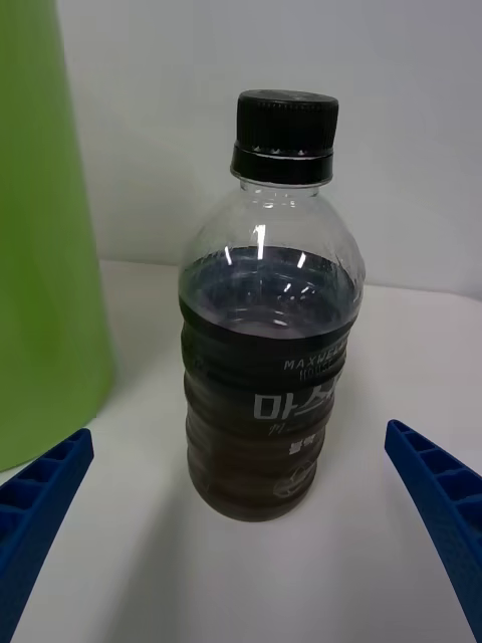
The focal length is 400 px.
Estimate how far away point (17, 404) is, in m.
0.194
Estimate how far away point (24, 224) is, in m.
0.165
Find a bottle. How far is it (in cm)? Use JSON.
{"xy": [269, 353], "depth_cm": 13.1}
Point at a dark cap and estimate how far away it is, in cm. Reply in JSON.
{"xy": [286, 137], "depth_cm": 11.1}
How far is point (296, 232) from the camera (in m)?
0.130
